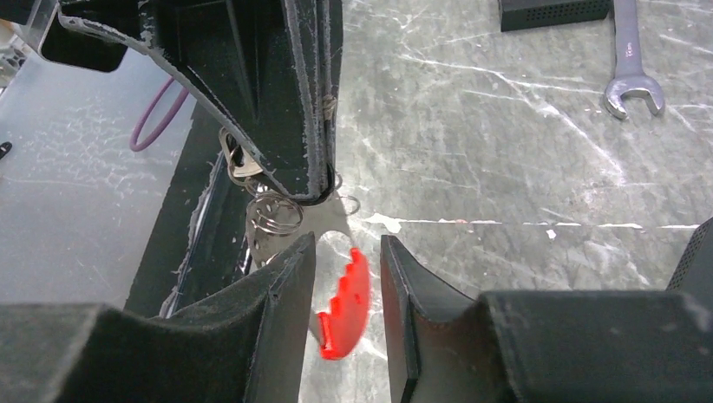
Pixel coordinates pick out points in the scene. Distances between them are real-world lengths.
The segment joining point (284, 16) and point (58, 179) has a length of 19 in.
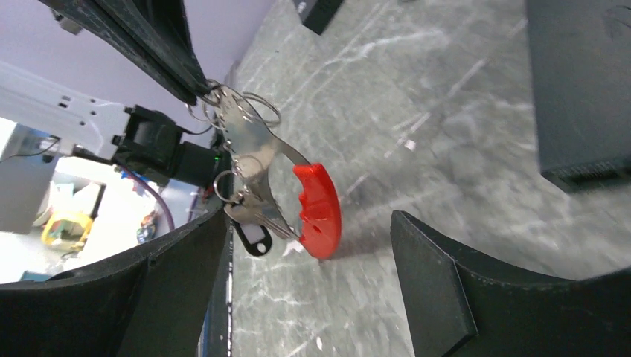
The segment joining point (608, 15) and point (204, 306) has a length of 7 in.
